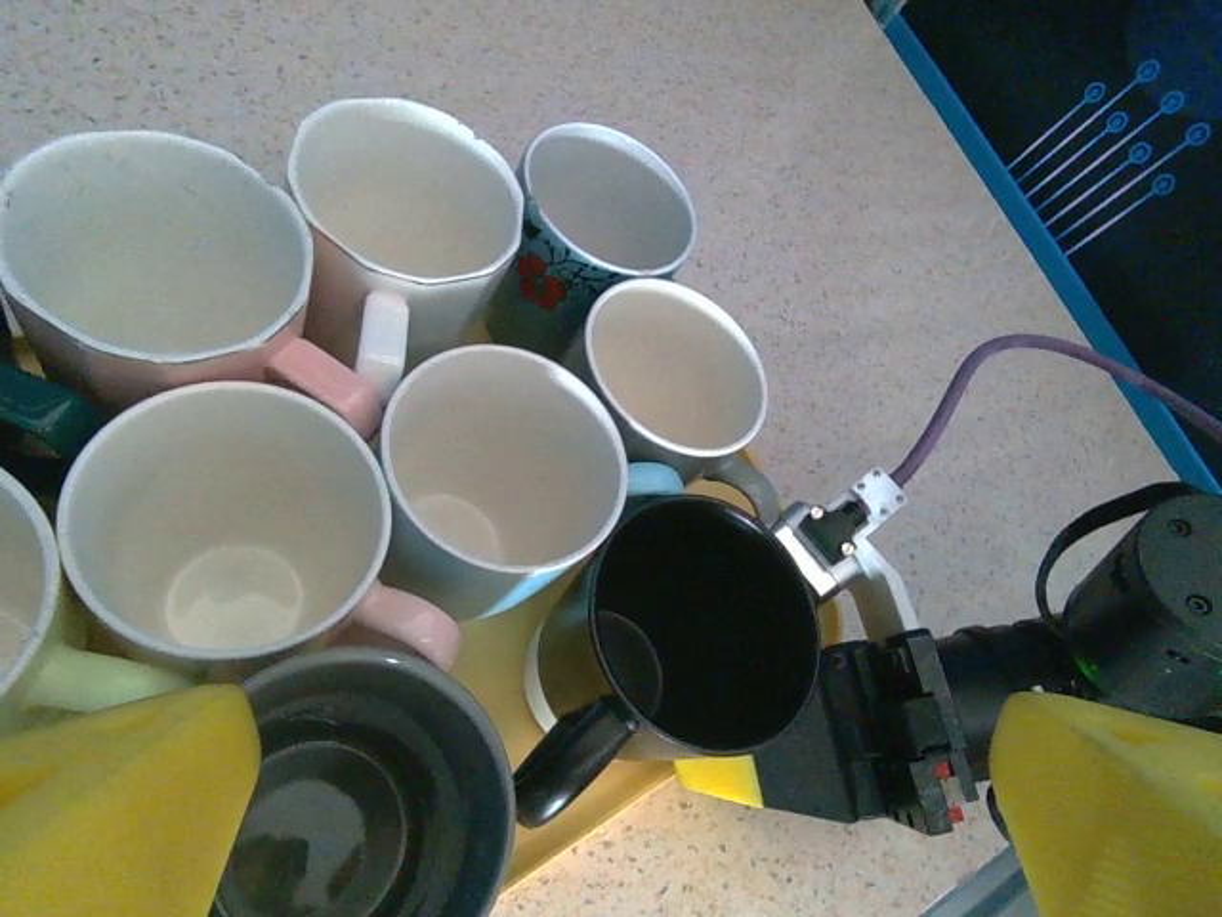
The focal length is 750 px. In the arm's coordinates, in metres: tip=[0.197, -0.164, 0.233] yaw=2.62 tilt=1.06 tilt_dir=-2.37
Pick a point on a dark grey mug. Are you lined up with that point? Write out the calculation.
Dark grey mug: pixel (363, 812)
Going straight down, the gripper lands at: (363, 824)
Gap right in the image ≈ 0.000 m
Gap up in the image ≈ 0.004 m
Image right, in the arm's axes = (cos(yaw), sin(yaw)) = (cos(2.62), sin(2.62)) = (-0.867, 0.498)
Image up, in the arm's axes = (-sin(yaw), cos(yaw)) = (-0.498, -0.867)
Move = gap right × image right + gap up × image up = 0.000 × (-0.867, 0.498) + 0.004 × (-0.498, -0.867) = (-0.002, -0.003) m
Goal = tip + move = (0.197, -0.164) + (-0.002, -0.003) = (0.195, -0.167) m
Distance to move = √((-0.002)² + (-0.003)²) = 0.004 m
Lined up (within 0.02 m)? 0.004 < 0.02, so yes
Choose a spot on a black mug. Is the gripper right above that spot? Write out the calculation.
Black mug: pixel (697, 621)
Going straight down, the gripper lands at: (363, 824)
Gap right in the image ≈ 0.118 m
Gap up in the image ≈ 0.080 m
Image right, in the arm's axes = (cos(yaw), sin(yaw)) = (cos(2.62), sin(2.62)) = (-0.867, 0.498)
Image up, in the arm's axes = (-sin(yaw), cos(yaw)) = (-0.498, -0.867)
Move = gap right × image right + gap up × image up = 0.118 × (-0.867, 0.498) + 0.080 × (-0.498, -0.867) = (-0.142, -0.011) m
Goal = tip + move = (0.197, -0.164) + (-0.142, -0.011) = (0.055, -0.175) m
Distance to move = √((-0.142)² + (-0.011)²) = 0.142 m
Lined up (within 0.02 m)? 0.142 ≥ 0.02, so no
